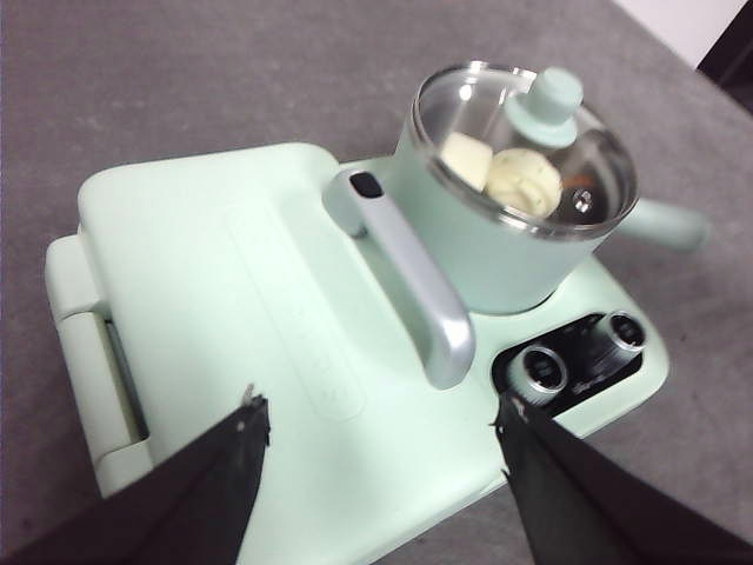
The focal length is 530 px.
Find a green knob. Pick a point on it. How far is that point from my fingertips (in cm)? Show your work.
Where the fingertips would meet: pixel (389, 411), depth ≈ 12.3 cm
Green knob: pixel (539, 112), depth ≈ 32.4 cm
Ahead = object depth − fingertip depth = 32.4 − 12.3 = 20.1 cm
Right of the fingertips ≈ 9.2 cm
Down from the fingertips ≈ -13.3 cm
Total distance = √(ahead² + right² + down²) = √(20.1² + 9.2² + (-13.3)²) = 25.8 cm
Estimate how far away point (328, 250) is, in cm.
32.2
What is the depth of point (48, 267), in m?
0.283
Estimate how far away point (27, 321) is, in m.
0.339
